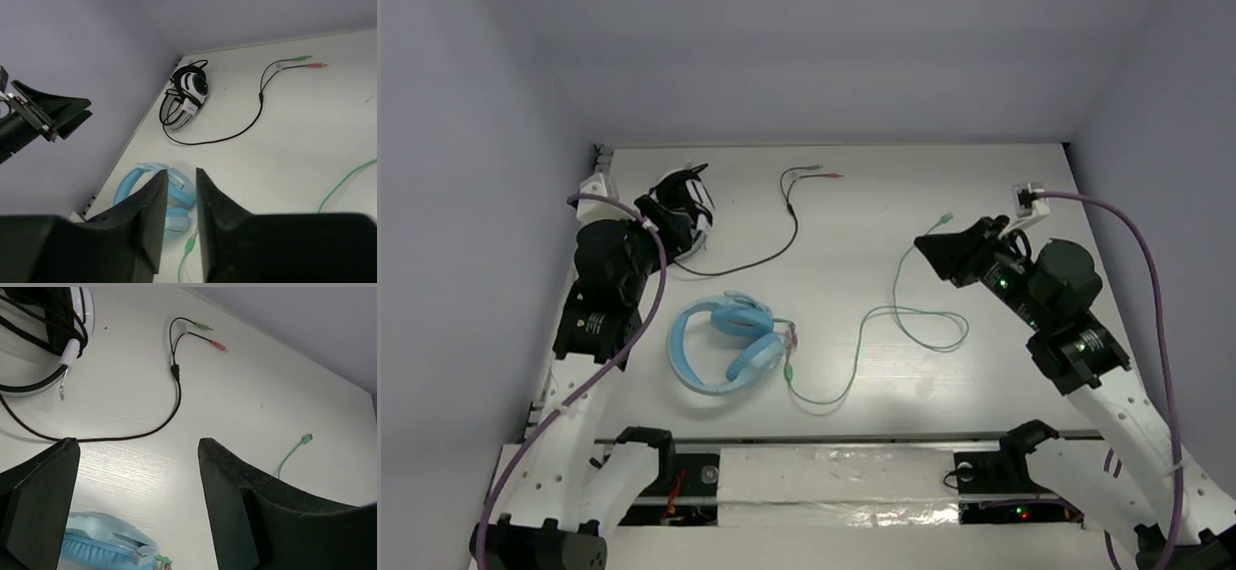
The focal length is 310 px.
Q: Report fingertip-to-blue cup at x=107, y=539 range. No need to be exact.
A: ~0.20 m
